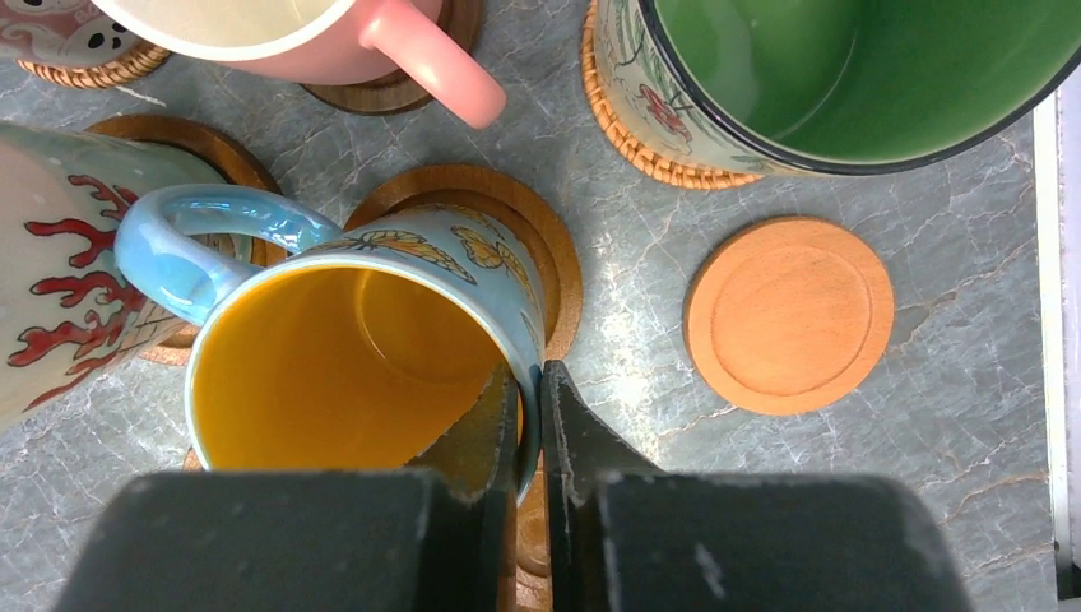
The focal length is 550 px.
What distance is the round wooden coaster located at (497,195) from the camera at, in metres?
0.226 metres.
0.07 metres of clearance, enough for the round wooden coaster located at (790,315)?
No.
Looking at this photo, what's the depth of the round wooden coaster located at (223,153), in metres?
0.226 metres.
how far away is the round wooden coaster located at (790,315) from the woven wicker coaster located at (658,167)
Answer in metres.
0.087 metres.
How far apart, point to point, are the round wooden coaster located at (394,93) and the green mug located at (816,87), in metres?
0.164 metres.
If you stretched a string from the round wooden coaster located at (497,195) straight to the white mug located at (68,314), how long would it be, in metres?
0.143 metres.
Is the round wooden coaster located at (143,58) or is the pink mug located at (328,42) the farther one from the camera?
The round wooden coaster.
